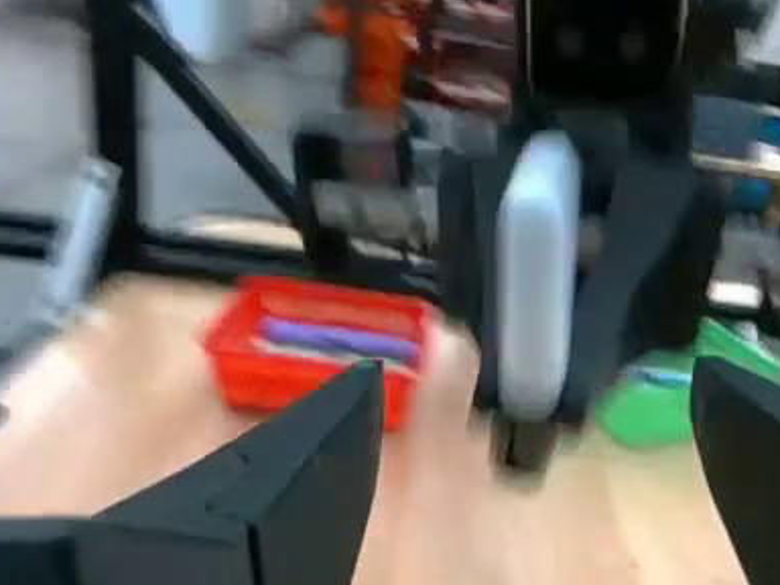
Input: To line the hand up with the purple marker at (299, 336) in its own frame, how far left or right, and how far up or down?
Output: left: 14.2 centimetres, down: 16.9 centimetres
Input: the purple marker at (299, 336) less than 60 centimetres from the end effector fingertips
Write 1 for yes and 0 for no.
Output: 1
